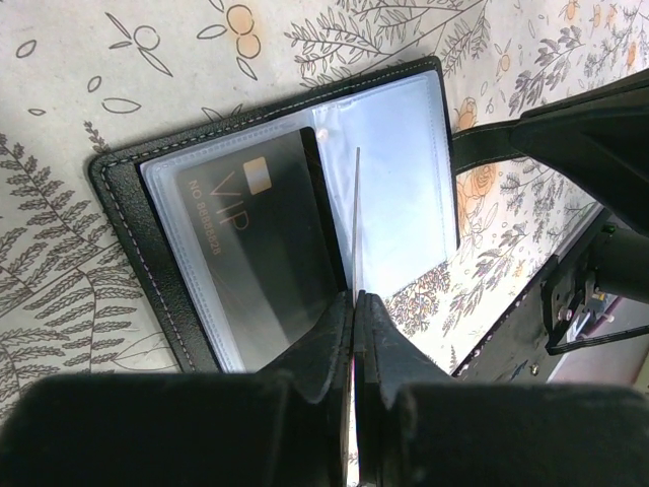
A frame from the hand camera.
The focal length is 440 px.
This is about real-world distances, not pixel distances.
The Euclidean distance from the spot at <34, 238> to the spot at <62, 385> measures 10.6 cm.
The z-distance from the camera to the spot at <512, 48> is 24.6 cm.
The camera's distance to the spot at <533, 306> comes out to 33.9 cm.
